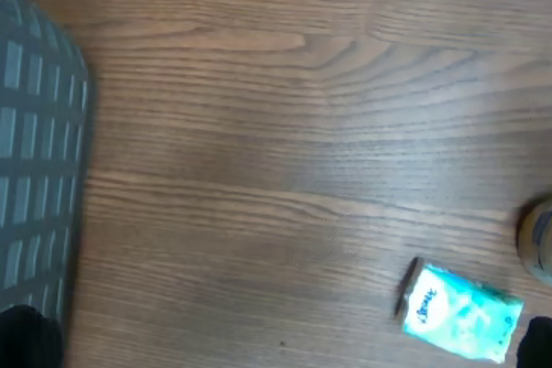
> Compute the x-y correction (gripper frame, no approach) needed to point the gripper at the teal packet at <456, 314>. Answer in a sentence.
To line the gripper up with the teal packet at <456, 314> in its own frame, it should move 12.0 cm right and 17.3 cm down.
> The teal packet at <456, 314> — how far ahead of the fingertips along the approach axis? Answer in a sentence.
Moving straight along its axis, the tool tip reaches the level of the teal packet at <456, 314> after 19.1 cm.
